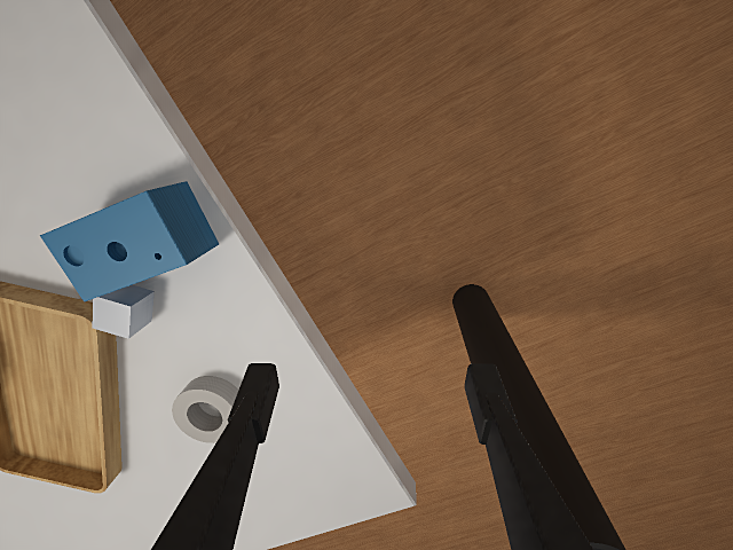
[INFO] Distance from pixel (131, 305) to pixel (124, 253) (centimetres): 4.8
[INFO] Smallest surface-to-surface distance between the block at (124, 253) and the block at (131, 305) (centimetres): 0.6
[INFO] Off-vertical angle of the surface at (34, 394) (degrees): 90
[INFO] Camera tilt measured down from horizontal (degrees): 69
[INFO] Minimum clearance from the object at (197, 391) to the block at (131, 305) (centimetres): 6.3
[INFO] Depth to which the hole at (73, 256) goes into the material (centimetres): 0.4
